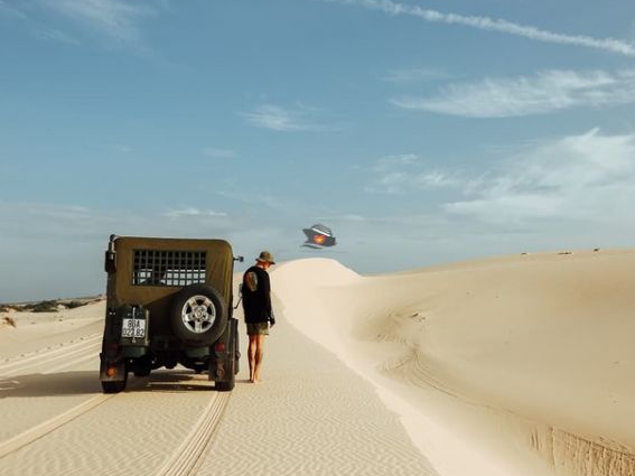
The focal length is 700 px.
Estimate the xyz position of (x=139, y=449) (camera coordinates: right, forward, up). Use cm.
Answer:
(-184, 722, -219)

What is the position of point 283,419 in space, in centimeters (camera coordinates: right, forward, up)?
(-43, 901, -234)

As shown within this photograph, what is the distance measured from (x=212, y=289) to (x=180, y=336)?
2.79 feet

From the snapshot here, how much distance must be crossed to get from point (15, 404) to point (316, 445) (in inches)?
211

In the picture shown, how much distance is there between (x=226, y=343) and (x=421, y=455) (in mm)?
4917

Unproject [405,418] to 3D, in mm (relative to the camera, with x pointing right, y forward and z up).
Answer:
(1188, 9372, -2422)

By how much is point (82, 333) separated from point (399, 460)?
88.6 ft

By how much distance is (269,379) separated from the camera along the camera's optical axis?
13.5 m

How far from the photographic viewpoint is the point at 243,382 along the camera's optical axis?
511 inches

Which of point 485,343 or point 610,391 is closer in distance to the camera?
point 610,391

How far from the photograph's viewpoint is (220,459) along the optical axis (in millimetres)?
6728

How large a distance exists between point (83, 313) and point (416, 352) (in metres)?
32.9

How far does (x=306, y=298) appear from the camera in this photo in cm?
3976

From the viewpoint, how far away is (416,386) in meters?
16.9

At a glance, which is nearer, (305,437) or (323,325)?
(305,437)

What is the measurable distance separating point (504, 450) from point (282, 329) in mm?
16273

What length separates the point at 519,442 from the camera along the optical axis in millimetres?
11662

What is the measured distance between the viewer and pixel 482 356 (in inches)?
896

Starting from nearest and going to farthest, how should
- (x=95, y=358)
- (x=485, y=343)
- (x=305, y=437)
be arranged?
1. (x=305, y=437)
2. (x=95, y=358)
3. (x=485, y=343)

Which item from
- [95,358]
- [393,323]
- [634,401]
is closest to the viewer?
[634,401]

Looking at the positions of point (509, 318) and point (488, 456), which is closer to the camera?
point (488, 456)

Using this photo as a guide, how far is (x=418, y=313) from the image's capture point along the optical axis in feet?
105

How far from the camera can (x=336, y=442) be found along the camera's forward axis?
7.57m
